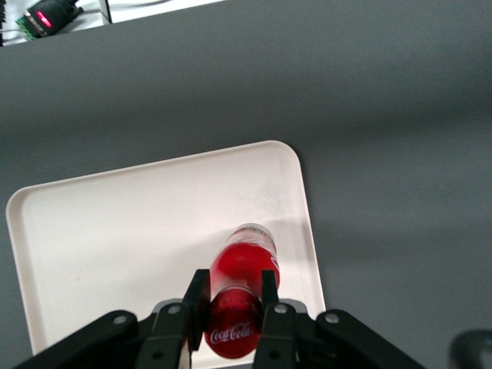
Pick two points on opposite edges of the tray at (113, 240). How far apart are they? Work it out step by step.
True span ≈ 38.0 cm
Opposite edges: (18, 276), (310, 225)
Apparent span = sqrt((310 - 18)^2 + (276 - 225)^2) = 296 px
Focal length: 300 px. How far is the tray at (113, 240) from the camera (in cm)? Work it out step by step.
Depth = focal length * true span / apparent span = 300 * 38.0 / 296 = 38.5 cm
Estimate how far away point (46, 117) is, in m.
0.38
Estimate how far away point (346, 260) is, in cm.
36.4
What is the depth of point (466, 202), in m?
0.35
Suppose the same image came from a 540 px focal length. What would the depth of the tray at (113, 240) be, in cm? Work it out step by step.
Depth = focal length * true span / apparent span = 540 * 38.0 / 296 = 69.3 cm
